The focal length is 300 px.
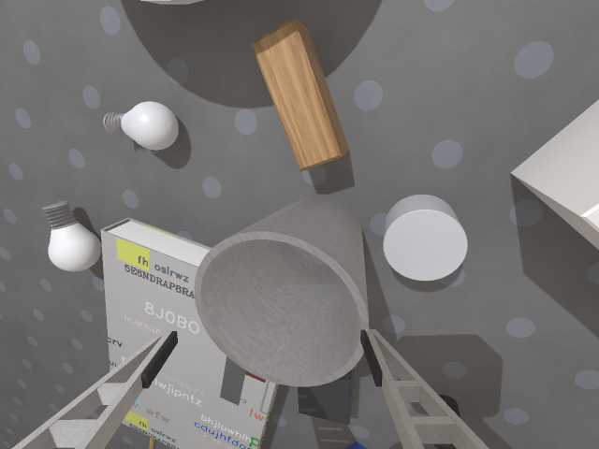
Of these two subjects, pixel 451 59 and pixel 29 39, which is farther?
pixel 29 39

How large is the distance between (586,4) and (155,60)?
209 mm

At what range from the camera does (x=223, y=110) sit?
181 mm

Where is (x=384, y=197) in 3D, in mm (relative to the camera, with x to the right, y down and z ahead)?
(48, -15, 173)

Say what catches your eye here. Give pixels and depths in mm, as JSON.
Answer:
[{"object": "cup", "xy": [289, 294], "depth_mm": 170}, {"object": "cylinder", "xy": [424, 238], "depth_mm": 148}, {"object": "bulb", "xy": [145, 124], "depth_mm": 169}, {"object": "block", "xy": [300, 94], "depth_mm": 139}, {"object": "book", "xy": [196, 369], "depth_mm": 236}]

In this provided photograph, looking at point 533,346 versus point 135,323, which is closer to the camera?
point 533,346

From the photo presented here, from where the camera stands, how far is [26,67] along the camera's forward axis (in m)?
0.209

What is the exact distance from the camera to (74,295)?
0.288 m

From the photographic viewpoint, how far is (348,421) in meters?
0.209

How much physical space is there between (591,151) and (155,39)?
8.52 inches

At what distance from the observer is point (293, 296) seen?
16.9cm

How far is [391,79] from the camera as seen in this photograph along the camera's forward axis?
151mm

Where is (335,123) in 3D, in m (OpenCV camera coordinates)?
(0.018, -0.050, 0.152)

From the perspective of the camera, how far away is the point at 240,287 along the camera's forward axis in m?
0.148

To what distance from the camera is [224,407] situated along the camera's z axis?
0.243m

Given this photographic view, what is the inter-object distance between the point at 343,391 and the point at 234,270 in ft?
0.393

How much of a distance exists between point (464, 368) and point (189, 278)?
0.622 ft

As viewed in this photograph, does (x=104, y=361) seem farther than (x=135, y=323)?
Yes
